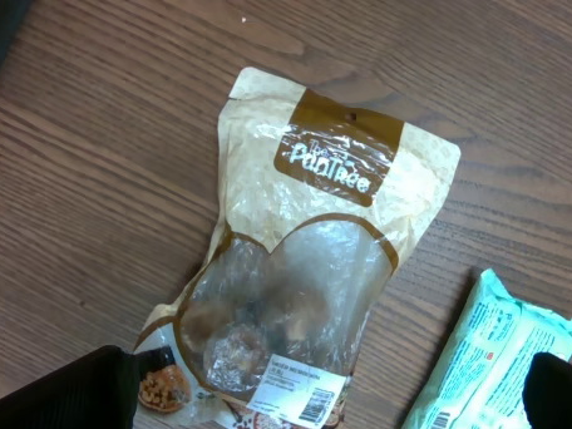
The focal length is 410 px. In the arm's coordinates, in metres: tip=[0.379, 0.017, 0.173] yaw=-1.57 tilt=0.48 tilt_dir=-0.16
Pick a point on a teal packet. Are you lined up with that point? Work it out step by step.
Teal packet: pixel (467, 418)
Spot straight below the gripper: (304, 286)
Error right in the image ≈ 0.106 m
Error up in the image ≈ -0.086 m
Image right, in the arm's axes = (cos(yaw), sin(yaw)) = (cos(-1.57), sin(-1.57)) = (0.001, -1.000)
Image up, in the arm's axes = (-sin(yaw), cos(yaw)) = (1.000, 0.001)
Move = error right × image right + error up × image up = 0.106 × (0.001, -1.000) + (-0.086) × (1.000, 0.001) = (-0.086, -0.106) m
Target = tip + move = (0.379, 0.017) + (-0.086, -0.106) = (0.293, -0.089) m
Distance to move = √((-0.086)² + (-0.106)²) = 0.136 m
Lined up (within 0.02 m)? 0.136 ≥ 0.02, so no
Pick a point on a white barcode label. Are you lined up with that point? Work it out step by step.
White barcode label: pixel (296, 393)
Spot straight below the gripper: (304, 286)
Error right in the image ≈ -0.004 m
Error up in the image ≈ -0.062 m
Image right, in the arm's axes = (cos(yaw), sin(yaw)) = (cos(-1.57), sin(-1.57)) = (0.001, -1.000)
Image up, in the arm's axes = (-sin(yaw), cos(yaw)) = (1.000, 0.001)
Move = error right × image right + error up × image up = -0.004 × (0.001, -1.000) + (-0.062) × (1.000, 0.001) = (-0.062, 0.004) m
Target = tip + move = (0.379, 0.017) + (-0.062, 0.004) = (0.317, 0.021) m
Distance to move = √((-0.062)² + 0.004²) = 0.062 m
Lined up (within 0.02 m)? 0.062 ≥ 0.02, so no
